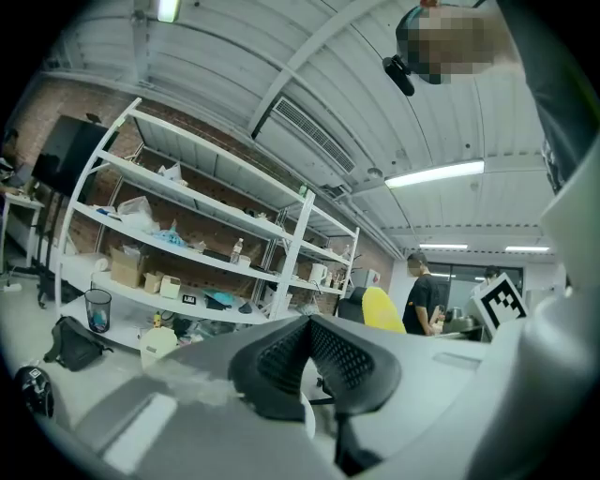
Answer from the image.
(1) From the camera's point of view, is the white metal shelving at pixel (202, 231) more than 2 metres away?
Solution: No.
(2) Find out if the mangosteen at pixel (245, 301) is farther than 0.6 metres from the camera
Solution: Not found.
